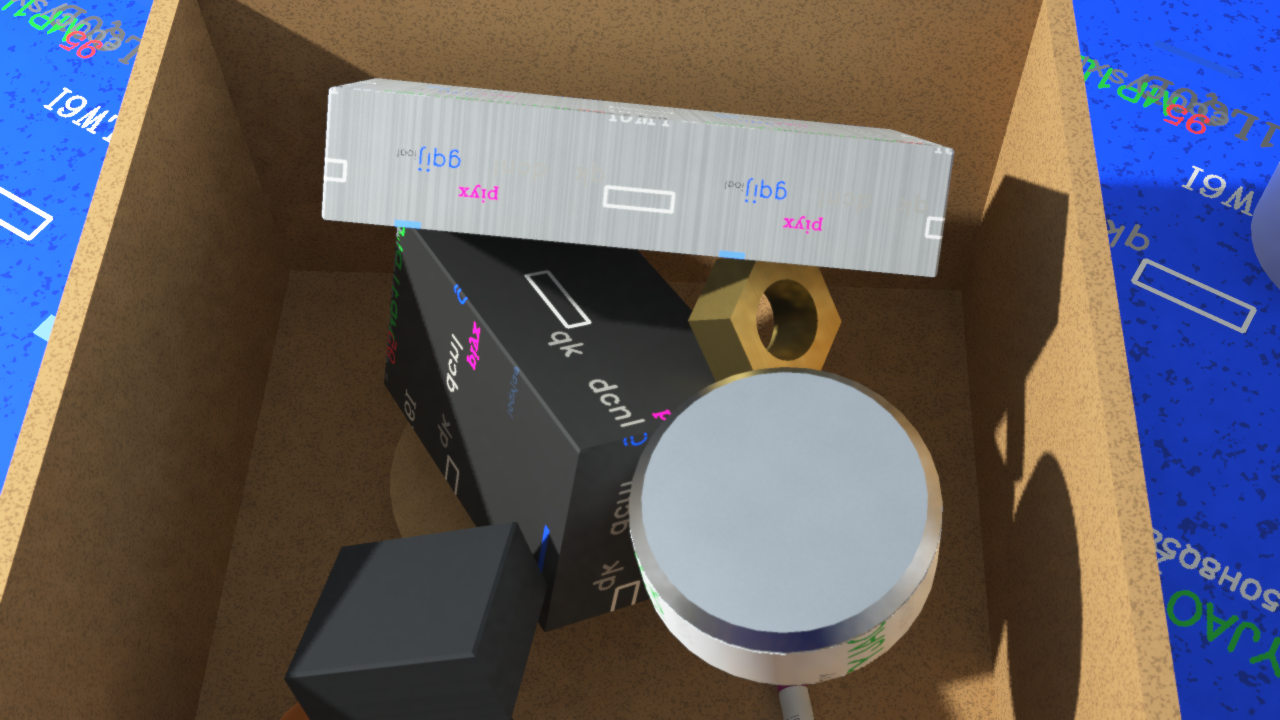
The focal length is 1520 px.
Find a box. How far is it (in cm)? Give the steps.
Location: (634, 176)
Edges: (326, 146), (946, 205)
Size in the image = √((946 − 326)² + (205 − 146)²) = 623 px
Real size ≈ 17.7 cm
Depth = focal length × real size ÷ size in the image = 1520 × 17.7 ÷ 623 = 43.2 cm
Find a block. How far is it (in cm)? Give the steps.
Location: (422, 629)
Edges: (309, 621), (537, 621)
Size in the image = 537 − 309 = 228 px
Real size ≈ 6.6 cm
Depth = focal length × real size ÷ size in the image = 1520 × 6.6 ÷ 228 = 44.0 cm
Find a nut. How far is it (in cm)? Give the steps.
Location: (736, 311)
Edges: (689, 323), (835, 307)
Size in the image = √((835 − 689)² + (323 − 307)²) = 147 px
Real size ≈ 4.6 cm
Depth = focal length × real size ÷ size in the image = 1520 × 4.6 ÷ 147 = 47.6 cm
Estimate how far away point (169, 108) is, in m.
0.494
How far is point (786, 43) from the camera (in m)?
0.521
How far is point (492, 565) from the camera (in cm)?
43.9
